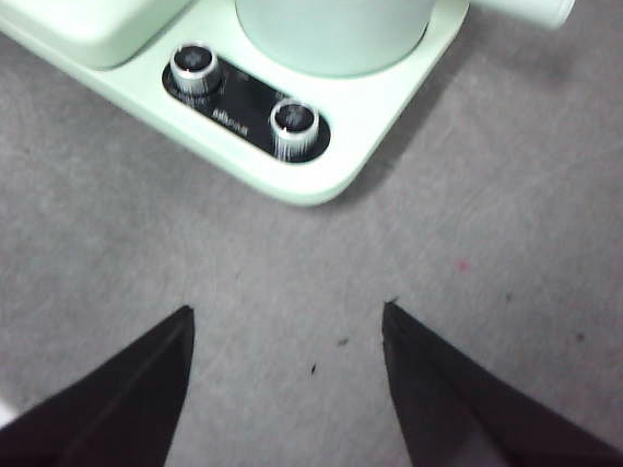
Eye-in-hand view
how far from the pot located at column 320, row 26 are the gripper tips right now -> 0.246 m
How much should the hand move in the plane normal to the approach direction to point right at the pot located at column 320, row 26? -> 0.021 m to the right; 0.063 m up
